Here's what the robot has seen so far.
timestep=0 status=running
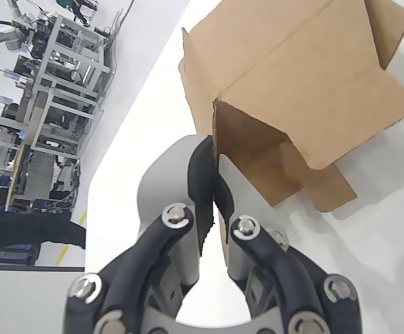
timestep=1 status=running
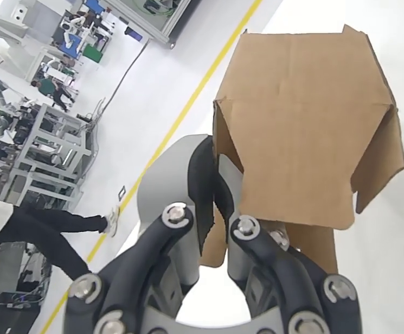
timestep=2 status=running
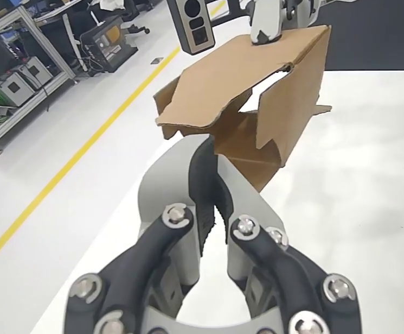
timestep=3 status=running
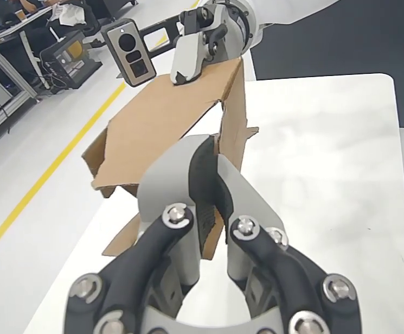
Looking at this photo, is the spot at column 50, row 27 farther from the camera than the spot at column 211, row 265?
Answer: Yep
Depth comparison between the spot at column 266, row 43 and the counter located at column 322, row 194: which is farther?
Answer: The spot at column 266, row 43
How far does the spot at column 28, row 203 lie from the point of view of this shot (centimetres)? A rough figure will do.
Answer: 182 centimeters
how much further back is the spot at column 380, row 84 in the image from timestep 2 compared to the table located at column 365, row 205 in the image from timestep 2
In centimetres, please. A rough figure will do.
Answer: 14 centimeters
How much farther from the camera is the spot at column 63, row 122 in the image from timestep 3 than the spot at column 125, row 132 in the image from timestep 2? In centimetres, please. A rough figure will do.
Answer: 35 centimeters
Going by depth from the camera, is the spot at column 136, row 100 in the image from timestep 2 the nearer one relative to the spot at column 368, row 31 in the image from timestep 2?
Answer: Nope
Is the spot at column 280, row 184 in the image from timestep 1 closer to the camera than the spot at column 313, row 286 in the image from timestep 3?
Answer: Nope
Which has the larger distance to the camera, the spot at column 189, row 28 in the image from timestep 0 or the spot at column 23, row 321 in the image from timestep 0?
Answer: The spot at column 23, row 321 in the image from timestep 0
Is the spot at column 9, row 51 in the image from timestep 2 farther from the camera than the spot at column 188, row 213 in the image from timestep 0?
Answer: Yep
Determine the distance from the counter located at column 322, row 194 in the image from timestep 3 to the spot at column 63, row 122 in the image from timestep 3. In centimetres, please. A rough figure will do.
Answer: 245 centimeters
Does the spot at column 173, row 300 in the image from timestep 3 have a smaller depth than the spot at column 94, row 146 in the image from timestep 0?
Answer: Yep
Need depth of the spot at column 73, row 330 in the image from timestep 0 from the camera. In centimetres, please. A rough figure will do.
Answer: 7 centimeters
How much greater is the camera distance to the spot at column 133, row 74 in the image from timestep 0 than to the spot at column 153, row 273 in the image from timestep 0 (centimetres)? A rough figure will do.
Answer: 272 centimeters
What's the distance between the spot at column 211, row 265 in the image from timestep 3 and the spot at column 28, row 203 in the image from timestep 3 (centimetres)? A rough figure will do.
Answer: 184 centimeters
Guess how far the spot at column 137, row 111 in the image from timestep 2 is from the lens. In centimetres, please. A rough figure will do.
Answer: 213 centimeters
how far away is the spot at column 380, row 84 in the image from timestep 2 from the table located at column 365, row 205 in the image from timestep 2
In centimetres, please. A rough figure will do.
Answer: 31 centimeters
